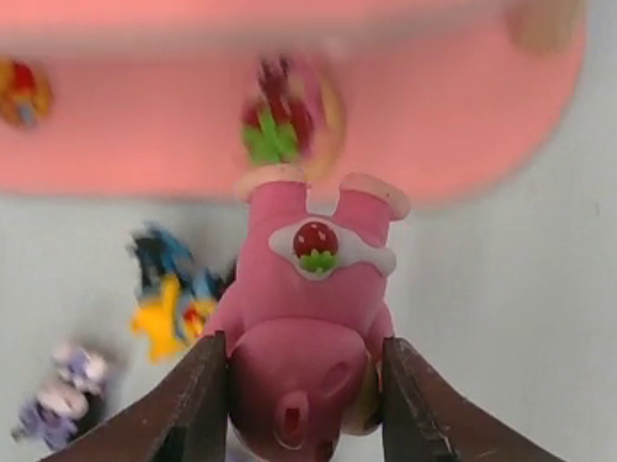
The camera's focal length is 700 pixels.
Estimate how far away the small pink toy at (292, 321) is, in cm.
15.2
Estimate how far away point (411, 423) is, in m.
0.097
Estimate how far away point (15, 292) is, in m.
0.401
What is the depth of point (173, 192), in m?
0.366
